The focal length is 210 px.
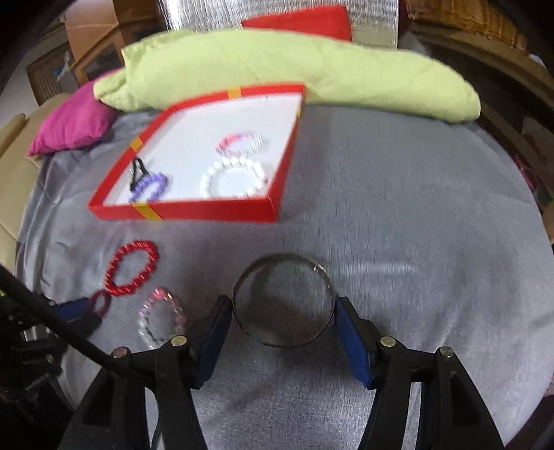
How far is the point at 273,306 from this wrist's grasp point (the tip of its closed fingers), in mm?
7

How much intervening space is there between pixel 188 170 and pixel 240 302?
170mm

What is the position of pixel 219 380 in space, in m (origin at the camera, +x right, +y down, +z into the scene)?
(-0.039, 0.087, 0.111)

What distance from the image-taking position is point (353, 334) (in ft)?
0.281

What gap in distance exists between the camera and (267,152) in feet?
0.694

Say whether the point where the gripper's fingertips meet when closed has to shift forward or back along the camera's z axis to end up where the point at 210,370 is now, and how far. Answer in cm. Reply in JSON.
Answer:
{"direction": "back", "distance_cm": 5.4}

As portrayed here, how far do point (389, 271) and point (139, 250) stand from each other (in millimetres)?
215

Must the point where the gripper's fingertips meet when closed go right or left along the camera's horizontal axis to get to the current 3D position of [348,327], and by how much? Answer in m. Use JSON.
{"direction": "right", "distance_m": 0.032}

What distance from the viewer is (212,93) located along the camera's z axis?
0.984 feet

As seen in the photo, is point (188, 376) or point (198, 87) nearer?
point (188, 376)

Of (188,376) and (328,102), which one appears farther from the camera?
(328,102)

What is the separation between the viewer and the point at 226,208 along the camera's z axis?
0.157m

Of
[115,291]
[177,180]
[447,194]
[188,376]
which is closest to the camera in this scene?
[188,376]

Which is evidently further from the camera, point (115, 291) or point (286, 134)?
point (286, 134)

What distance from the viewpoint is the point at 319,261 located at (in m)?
0.145

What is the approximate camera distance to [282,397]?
0.337 feet

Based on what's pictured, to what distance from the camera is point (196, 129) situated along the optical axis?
277mm

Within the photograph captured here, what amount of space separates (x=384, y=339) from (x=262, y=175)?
15.7 centimetres

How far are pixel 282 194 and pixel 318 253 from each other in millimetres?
62

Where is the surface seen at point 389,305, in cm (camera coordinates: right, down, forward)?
(7.1, 4.0, 12.3)

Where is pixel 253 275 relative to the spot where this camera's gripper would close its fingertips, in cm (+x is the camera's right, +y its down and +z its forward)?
(-2.0, -1.5, 1.7)

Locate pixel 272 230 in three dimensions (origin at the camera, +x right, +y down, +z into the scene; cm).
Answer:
(-0.6, -1.1, 16.4)

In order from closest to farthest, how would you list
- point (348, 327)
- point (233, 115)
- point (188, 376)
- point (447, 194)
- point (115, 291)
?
point (188, 376)
point (348, 327)
point (115, 291)
point (447, 194)
point (233, 115)

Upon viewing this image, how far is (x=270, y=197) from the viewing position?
14.4cm

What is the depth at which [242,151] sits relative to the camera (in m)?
0.220

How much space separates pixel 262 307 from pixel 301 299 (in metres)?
0.026

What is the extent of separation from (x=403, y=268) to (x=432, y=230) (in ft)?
0.172
